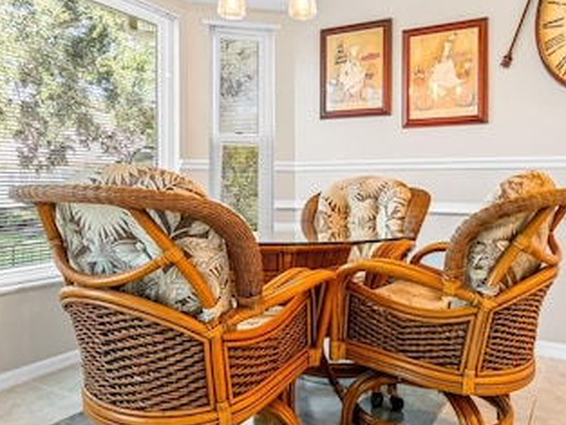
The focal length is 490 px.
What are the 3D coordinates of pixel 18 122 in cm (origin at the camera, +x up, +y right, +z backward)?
(47, -134, -257)

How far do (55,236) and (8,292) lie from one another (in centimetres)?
143

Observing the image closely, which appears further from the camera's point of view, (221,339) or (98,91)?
(98,91)

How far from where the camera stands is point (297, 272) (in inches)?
61.2

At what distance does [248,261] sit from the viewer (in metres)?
1.28

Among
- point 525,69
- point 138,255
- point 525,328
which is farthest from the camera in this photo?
point 525,69

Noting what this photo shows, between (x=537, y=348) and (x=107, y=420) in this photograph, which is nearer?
(x=107, y=420)

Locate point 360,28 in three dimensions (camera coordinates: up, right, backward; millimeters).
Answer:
(1263, 536, -3280)

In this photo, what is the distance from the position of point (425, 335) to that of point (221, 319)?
0.68 m

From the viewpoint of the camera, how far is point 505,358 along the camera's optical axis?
1.54m

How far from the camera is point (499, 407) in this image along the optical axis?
1.80 meters

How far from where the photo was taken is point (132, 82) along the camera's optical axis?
315 centimetres

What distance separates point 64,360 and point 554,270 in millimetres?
2457

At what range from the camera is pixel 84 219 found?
4.01ft

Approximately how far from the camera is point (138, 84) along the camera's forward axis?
10.5 feet

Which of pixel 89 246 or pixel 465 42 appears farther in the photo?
pixel 465 42

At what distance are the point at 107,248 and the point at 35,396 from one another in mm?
1565

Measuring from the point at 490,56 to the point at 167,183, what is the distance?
2.43m

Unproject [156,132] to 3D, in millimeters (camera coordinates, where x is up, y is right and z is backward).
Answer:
(539, -838, -3317)

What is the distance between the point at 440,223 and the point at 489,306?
5.51 ft

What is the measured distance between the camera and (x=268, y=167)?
3691 millimetres

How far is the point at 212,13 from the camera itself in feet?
11.4

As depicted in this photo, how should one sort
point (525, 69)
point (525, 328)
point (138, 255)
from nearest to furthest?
1. point (138, 255)
2. point (525, 328)
3. point (525, 69)
